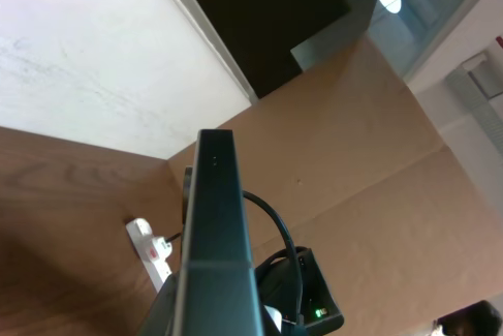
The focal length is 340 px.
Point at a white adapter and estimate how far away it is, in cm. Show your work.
Location: (152, 246)
Endpoints: (141, 257), (169, 243)
Size in pixels = sqrt((169 - 141)**2 + (257 - 243)**2) = 31 px
Physical size ~ 7.1 cm
Depth = focal length * physical size / size in pixels = 340 * 7.1 / 31 = 77.9 cm
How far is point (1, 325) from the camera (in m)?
0.396
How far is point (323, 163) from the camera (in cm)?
106.5
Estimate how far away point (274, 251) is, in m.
1.086
